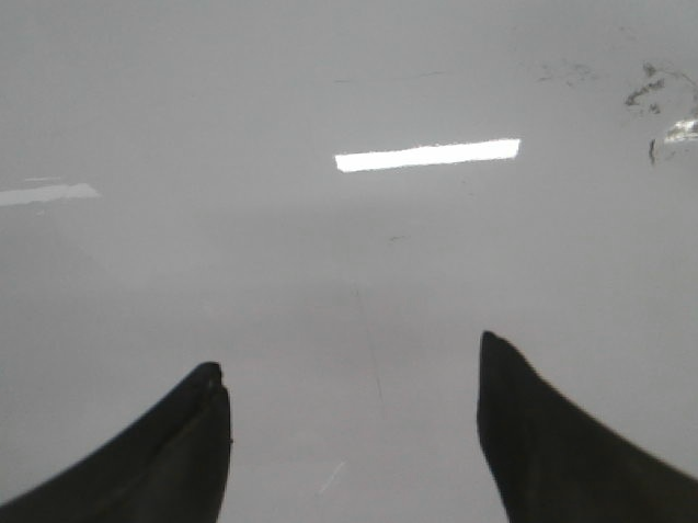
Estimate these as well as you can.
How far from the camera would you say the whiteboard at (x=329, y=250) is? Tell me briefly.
Looks like 13.9 inches.
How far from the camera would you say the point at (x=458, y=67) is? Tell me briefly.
Looks like 13.2 inches.
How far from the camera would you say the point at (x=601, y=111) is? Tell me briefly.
Looks like 13.1 inches.
